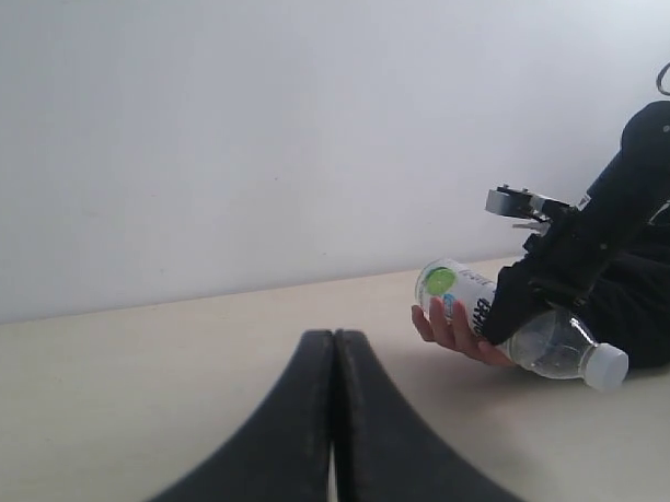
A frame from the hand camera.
depth to the point at (199,429) (inches): 19.1
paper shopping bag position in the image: No paper shopping bag visible.
the point at (224,376) z distance from camera (inches): 22.2
